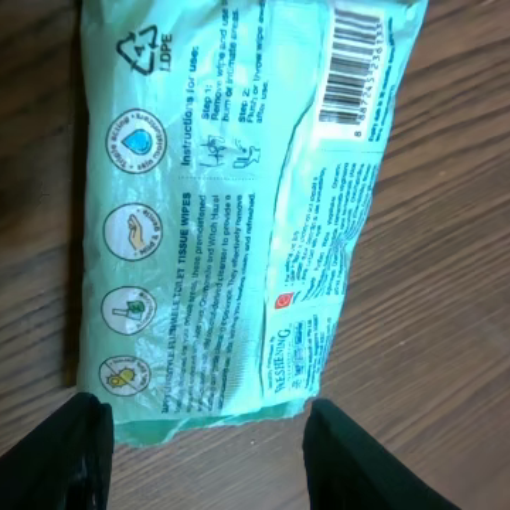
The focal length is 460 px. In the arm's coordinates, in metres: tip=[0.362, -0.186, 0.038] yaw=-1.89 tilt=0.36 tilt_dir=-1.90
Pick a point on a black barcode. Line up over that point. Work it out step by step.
Black barcode: pixel (359, 27)
Going straight down, the gripper lands at: (166, 349)
Gap right in the picture ≈ 0.044 m
Gap up in the picture ≈ 0.073 m
Picture right, in the arm's axes = (cos(yaw), sin(yaw)) = (cos(-1.89), sin(-1.89)) = (-0.314, -0.949)
Picture up, in the arm's axes = (-sin(yaw), cos(yaw)) = (0.949, -0.314)
Move = gap right · picture right + gap up · picture up = 0.044 · (-0.314, -0.949) + 0.073 · (0.949, -0.314) = (0.055, -0.065) m
Goal = tip + move = (0.362, -0.186) + (0.055, -0.065) = (0.417, -0.251) m
Distance to move = √(0.055² + (-0.065)²) = 0.085 m
Lined up to begin with (within 0.02 m)? 0.085 ≥ 0.02, so no
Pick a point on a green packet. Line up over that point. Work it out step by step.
Green packet: pixel (241, 87)
Going straight down, the gripper lands at: (166, 349)
Gap right in the picture ≈ 0.018 m
Gap up in the picture ≈ 0.062 m
Picture right, in the arm's axes = (cos(yaw), sin(yaw)) = (cos(-1.89), sin(-1.89)) = (-0.314, -0.949)
Picture up, in the arm's axes = (-sin(yaw), cos(yaw)) = (0.949, -0.314)
Move = gap right · picture right + gap up · picture up = 0.018 · (-0.314, -0.949) + 0.062 · (0.949, -0.314) = (0.053, -0.037) m
Goal = tip + move = (0.362, -0.186) + (0.053, -0.037) = (0.415, -0.223) m
Distance to move = √(0.053² + (-0.037)²) = 0.065 m
Lined up to begin with (within 0.02 m)? 0.065 ≥ 0.02, so no
